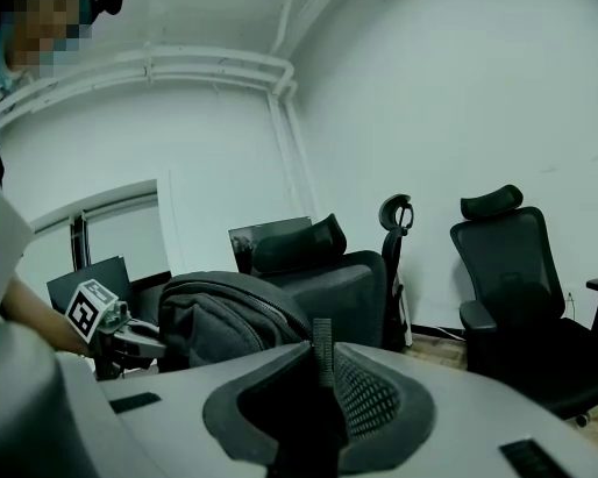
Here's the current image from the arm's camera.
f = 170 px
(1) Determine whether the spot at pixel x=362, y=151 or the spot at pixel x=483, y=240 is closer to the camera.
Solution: The spot at pixel x=483, y=240
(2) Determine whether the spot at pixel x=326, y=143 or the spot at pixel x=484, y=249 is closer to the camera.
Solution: The spot at pixel x=484, y=249
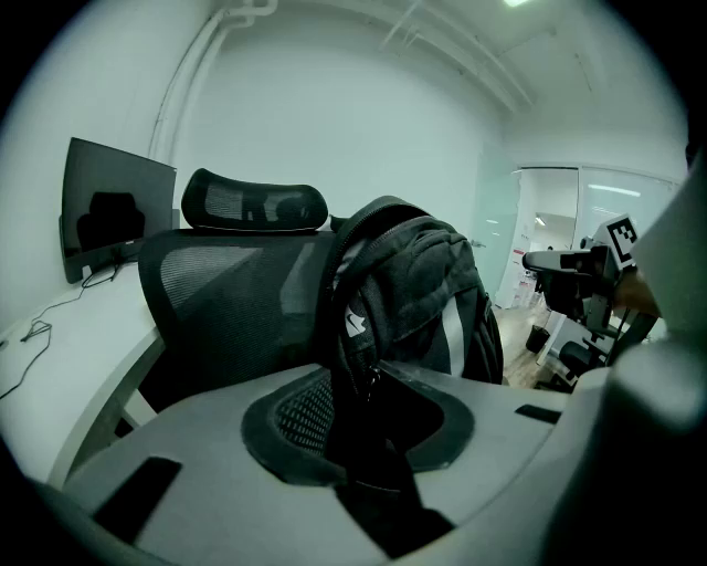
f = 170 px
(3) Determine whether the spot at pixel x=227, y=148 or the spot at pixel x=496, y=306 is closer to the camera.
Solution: The spot at pixel x=227, y=148
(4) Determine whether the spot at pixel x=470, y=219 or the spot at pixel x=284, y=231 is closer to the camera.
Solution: The spot at pixel x=284, y=231
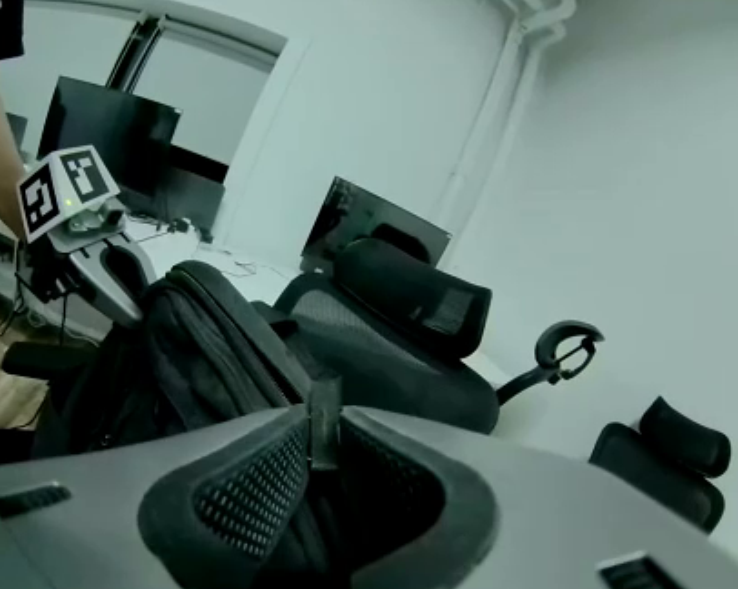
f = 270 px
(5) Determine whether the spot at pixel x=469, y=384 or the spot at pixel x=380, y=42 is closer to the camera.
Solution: The spot at pixel x=469, y=384
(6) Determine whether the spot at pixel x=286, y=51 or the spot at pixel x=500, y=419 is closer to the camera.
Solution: The spot at pixel x=286, y=51
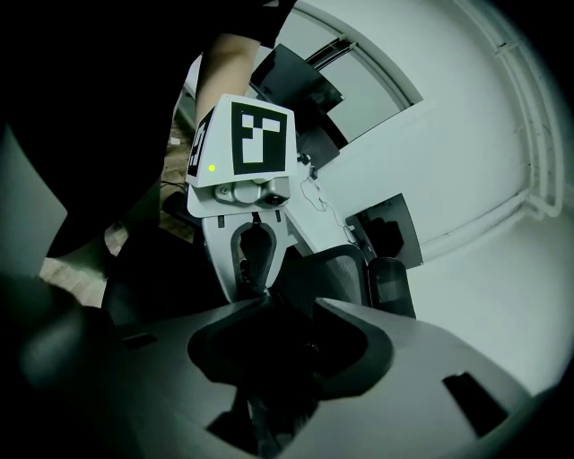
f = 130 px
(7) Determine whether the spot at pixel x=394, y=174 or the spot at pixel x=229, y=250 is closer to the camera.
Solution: The spot at pixel x=229, y=250
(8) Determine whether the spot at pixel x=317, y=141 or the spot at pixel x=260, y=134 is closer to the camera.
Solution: The spot at pixel x=260, y=134
